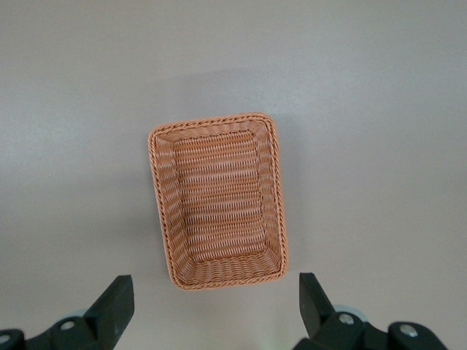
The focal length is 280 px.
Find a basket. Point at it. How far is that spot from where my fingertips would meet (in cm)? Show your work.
Where the fingertips would meet: pixel (216, 278), depth ≈ 16.4 cm
Basket: pixel (214, 165), depth ≈ 59.3 cm
Ahead = object depth − fingertip depth = 59.3 − 16.4 = 42.9 cm
Right of the fingertips ≈ -3.2 cm
Down from the fingertips ≈ -8.1 cm
Total distance = √(ahead² + right² + down²) = √(42.9² + (-3.2)² + (-8.1)²) = 43.8 cm
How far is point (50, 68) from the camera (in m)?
0.570
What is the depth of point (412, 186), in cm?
59.8
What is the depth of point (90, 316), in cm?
11.4
